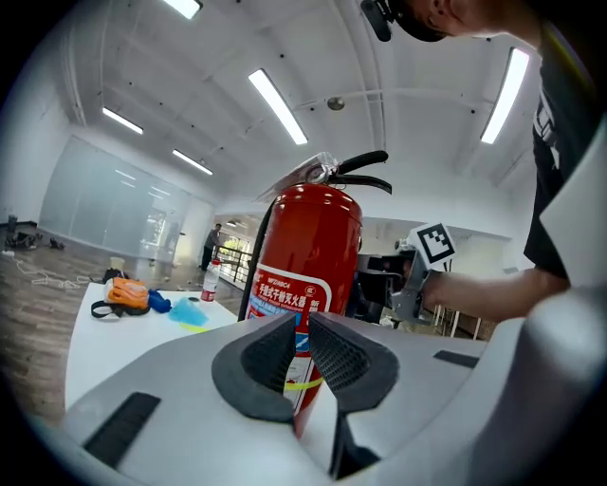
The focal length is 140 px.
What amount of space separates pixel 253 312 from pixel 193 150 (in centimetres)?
515.9

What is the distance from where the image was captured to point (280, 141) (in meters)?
2.79

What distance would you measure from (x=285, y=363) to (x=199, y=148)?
5.03 m

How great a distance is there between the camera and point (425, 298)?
179mm

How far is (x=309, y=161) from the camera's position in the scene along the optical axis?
0.19 metres

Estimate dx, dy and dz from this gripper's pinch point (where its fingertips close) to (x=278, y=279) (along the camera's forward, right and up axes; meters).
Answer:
(0.030, -0.035, 0.016)

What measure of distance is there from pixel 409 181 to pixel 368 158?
3.19m

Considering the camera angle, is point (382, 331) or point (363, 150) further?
point (363, 150)

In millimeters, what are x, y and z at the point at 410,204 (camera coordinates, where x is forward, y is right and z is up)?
(2385, 2060, 745)

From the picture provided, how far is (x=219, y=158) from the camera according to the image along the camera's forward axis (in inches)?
137.09

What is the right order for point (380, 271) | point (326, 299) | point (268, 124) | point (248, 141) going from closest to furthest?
1. point (326, 299)
2. point (380, 271)
3. point (268, 124)
4. point (248, 141)

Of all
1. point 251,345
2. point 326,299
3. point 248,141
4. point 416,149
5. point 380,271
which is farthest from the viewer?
point 248,141

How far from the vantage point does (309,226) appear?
147mm

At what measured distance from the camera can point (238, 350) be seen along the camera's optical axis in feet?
0.17

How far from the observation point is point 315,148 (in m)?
2.82

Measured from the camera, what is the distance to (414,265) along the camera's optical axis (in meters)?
0.18

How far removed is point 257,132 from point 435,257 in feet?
11.99

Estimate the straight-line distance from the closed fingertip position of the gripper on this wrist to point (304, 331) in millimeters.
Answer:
40

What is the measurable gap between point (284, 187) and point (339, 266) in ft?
0.48

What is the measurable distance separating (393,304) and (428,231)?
0.13m

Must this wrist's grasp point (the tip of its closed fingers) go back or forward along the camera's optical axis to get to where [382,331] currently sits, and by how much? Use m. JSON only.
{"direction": "back", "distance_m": 0.041}

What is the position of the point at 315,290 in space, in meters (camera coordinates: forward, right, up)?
(0.134, 0.010, -0.047)

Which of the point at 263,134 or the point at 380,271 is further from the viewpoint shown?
the point at 263,134

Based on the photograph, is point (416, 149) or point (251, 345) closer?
point (251, 345)

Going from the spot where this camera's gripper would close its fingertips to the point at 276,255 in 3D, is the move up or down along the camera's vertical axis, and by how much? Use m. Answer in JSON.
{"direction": "up", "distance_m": 0.039}

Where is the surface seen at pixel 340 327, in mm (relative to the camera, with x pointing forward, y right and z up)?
(80, 22, -52)

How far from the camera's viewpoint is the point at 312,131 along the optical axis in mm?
2434
